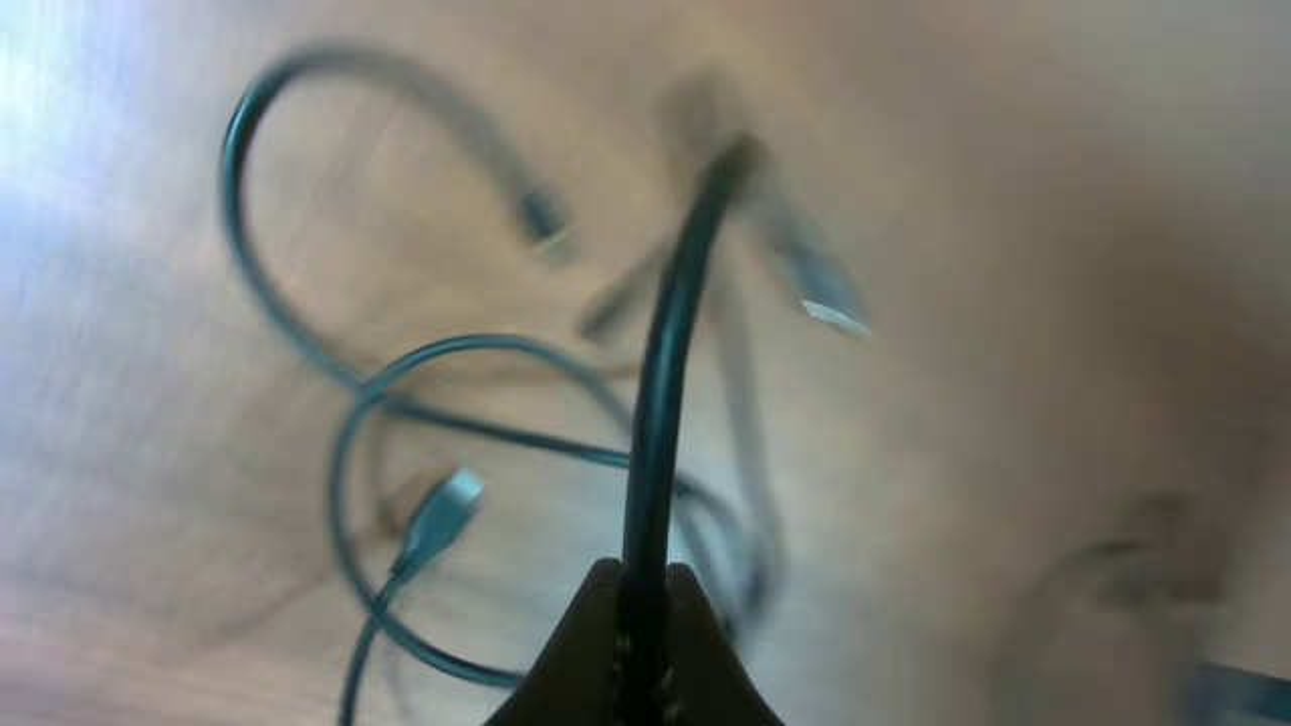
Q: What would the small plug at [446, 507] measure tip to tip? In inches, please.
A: Roughly 2.2 inches at its longest.
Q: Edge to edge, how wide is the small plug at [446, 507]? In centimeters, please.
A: My estimate is 2.4 centimeters.
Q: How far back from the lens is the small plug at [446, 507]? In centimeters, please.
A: Its depth is about 30.5 centimeters.
